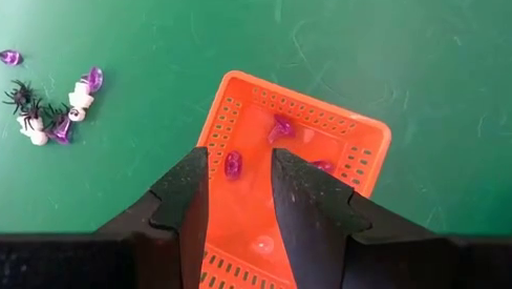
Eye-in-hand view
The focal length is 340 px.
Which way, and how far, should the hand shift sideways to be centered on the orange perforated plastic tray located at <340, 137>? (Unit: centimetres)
right 9.0
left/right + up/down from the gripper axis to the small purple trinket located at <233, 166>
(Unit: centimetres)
right 0.9 and down 8.8
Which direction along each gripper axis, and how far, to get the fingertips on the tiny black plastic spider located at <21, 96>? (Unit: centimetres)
left 19.6, down 5.2 and forward 21.7
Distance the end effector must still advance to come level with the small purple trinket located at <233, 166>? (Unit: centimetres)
14.8
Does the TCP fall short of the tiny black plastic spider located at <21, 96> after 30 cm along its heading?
No
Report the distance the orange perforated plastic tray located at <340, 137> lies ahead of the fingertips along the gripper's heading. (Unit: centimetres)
14.0
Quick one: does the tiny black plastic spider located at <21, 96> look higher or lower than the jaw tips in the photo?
Higher
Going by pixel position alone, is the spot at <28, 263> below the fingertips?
Yes
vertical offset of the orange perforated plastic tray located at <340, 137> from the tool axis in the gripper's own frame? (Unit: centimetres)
down 5.8
